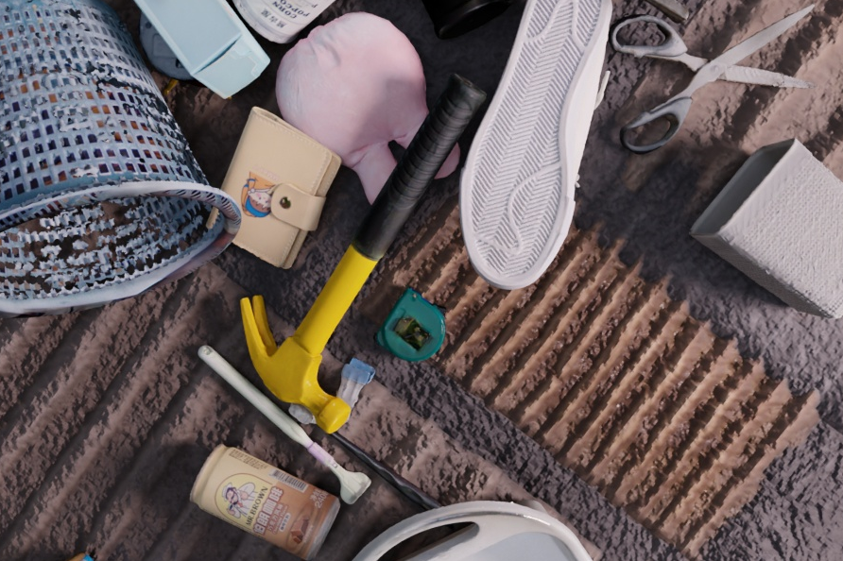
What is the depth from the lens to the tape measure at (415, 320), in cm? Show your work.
Edges: (432, 303), (397, 357)
True span across the view ≈ 5.4 cm
Span in the image = √((432 − 397)² + (357 − 303)²) = 64 px
Focal length ≈ 870 px
Distance from the camera = focal length × true span ÷ span in the image = 870 × 5.4 ÷ 64 = 73.4 cm
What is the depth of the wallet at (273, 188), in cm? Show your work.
Edges: (297, 128), (248, 252)
True span across the view ≈ 11.0 cm
Span in the image = √((297 − 248)² + (252 − 128)²) = 133 px
Distance from the camera = focal length × true span ÷ span in the image = 870 × 11.0 ÷ 133 = 72.0 cm
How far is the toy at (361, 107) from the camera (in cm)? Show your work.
Edges: (300, 39), (409, 146)
True span across the view ≈ 12.4 cm
Span in the image = √((409 − 300)² + (146 − 39)²) = 153 px
Distance from the camera = focal length × true span ÷ span in the image = 870 × 12.4 ÷ 153 = 70.5 cm
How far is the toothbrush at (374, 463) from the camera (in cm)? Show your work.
Edges: (289, 406), (434, 508)
True span across the view ≈ 15.3 cm
Span in the image = √((434 − 289)² + (508 − 406)²) = 177 px
Distance from the camera = focal length × true span ÷ span in the image = 870 × 15.3 ÷ 177 = 75.2 cm
